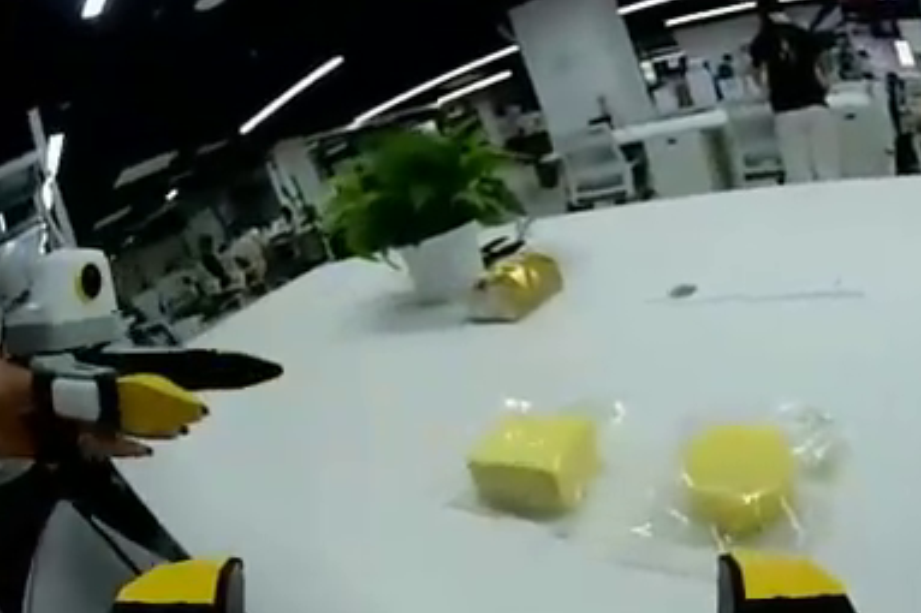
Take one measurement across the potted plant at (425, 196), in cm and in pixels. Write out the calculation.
Physical size: about 25.4 cm
Edges: (361, 157), (480, 231)
Size in pixels = sqrt((480 - 361)^2 + (231 - 157)^2) = 140 px
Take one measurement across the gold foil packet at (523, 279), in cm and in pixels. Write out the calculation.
Physical size: about 15.6 cm
Edges: (472, 318), (551, 259)
Size in pixels = sqrt((551 - 472)^2 + (318 - 259)^2) = 99 px
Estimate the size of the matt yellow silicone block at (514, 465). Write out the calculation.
Physical size: about 10.1 cm
Edges: (467, 465), (597, 465)
Size in pixels = 597 - 467 = 130 px
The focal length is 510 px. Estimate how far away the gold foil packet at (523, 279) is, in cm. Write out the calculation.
Depth = focal length * physical size / size in pixels = 510 * 15.6 / 99 = 80.4 cm
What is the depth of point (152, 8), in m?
2.626
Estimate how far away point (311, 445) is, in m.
0.597
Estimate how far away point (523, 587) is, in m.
0.307
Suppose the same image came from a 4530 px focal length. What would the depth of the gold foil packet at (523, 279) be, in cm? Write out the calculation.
Depth = focal length * physical size / size in pixels = 4530 * 15.6 / 99 = 713.8 cm
